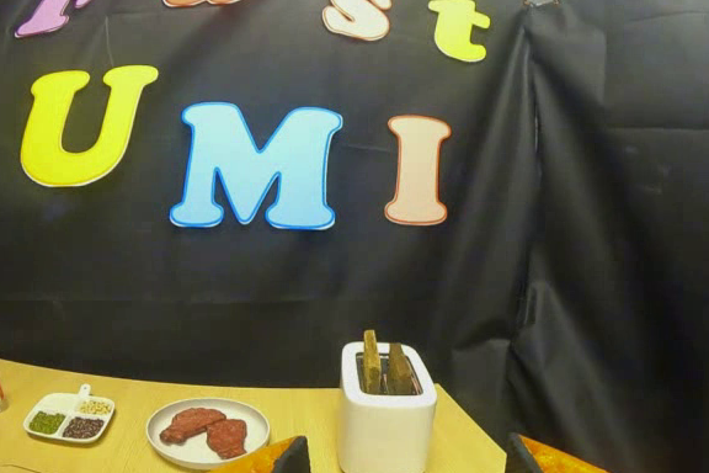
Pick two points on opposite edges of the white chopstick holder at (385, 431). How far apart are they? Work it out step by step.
Actual size ≈ 11.9 cm
Opposite edges: (341, 405), (435, 409)
Size in pixels = √((435 − 341)² + (409 − 405)²) = 94 px
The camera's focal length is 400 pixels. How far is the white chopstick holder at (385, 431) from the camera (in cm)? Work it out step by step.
Depth = focal length × actual size ÷ size in pixels = 400 × 11.9 ÷ 94 = 50.6 cm
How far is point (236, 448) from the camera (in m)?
0.492
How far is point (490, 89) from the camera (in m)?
1.056
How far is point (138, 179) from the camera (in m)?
0.684
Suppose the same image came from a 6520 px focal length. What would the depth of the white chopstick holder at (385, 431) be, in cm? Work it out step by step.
Depth = focal length × actual size ÷ size in pixels = 6520 × 11.9 ÷ 94 = 825.4 cm
